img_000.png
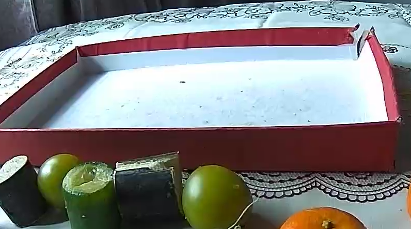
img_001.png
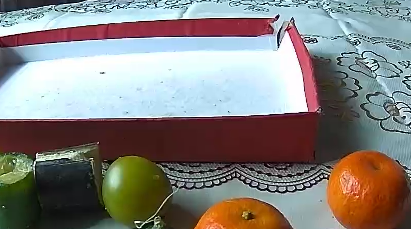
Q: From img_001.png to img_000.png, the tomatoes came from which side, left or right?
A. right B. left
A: B
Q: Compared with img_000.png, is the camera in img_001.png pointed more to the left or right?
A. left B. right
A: B
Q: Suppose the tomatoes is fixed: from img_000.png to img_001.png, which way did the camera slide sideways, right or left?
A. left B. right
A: B
